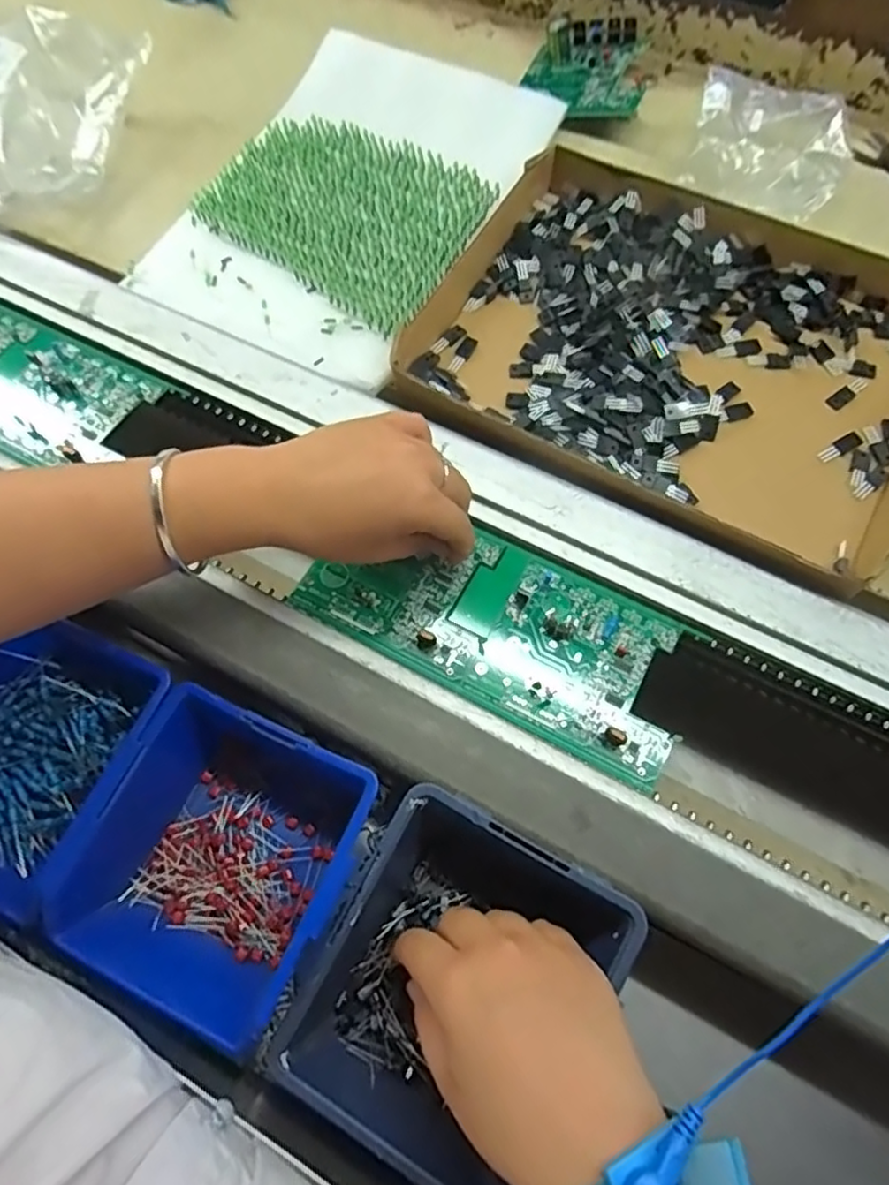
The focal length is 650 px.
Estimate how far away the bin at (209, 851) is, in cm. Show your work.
Opposite edges: (290, 730), (136, 999)
Physical size: about 15.4 cm
Size in pixels = sqrt((290 - 136)^2 + (999 - 730)^2) = 310 px
Distance = focal length * physical size / size in pixels = 650 * 15.4 / 310 = 32.3 cm
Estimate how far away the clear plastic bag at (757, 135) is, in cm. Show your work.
Opposite edges: (695, 125), (849, 164)
Physical size: about 11.1 cm
Size in pixels = sqrt((849 - 695)^2 + (164 - 125)^2) = 159 px
Distance = focal length * physical size / size in pixels = 650 * 11.1 / 159 = 45.4 cm
